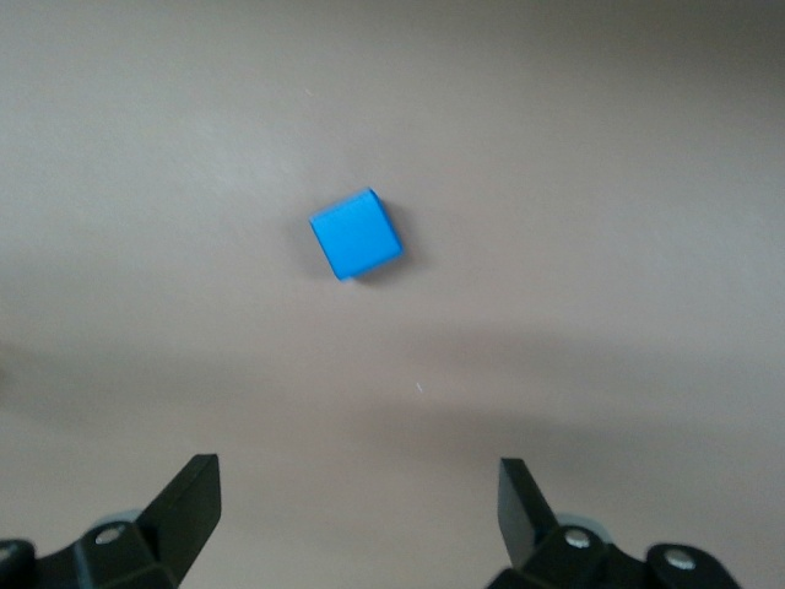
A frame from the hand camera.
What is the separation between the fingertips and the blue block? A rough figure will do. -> 7 inches
